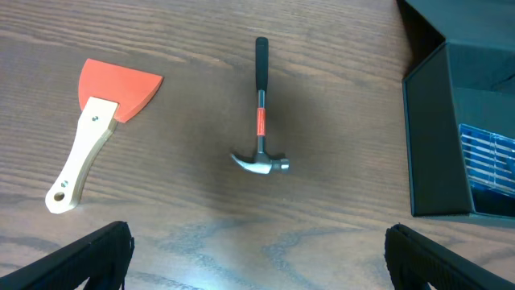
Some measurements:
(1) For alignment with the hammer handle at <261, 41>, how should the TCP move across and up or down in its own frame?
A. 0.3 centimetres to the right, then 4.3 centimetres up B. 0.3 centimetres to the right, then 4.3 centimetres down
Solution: A
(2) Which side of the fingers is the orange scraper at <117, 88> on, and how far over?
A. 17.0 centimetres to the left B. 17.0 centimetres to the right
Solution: A
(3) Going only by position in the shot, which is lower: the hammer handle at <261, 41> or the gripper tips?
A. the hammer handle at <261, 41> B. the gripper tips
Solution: B
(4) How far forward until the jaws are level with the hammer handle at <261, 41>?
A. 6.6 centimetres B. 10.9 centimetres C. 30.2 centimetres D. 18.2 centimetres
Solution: C
